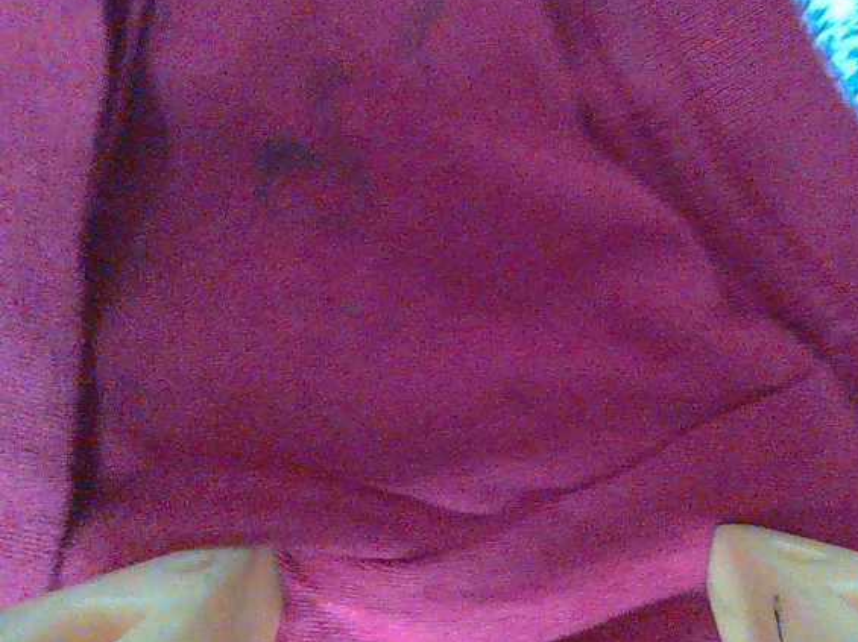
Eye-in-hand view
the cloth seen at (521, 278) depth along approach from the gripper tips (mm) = 12
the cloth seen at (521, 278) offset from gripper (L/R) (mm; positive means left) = -3
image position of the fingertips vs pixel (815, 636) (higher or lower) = higher
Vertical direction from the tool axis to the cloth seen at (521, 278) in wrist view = up
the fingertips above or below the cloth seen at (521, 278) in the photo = below
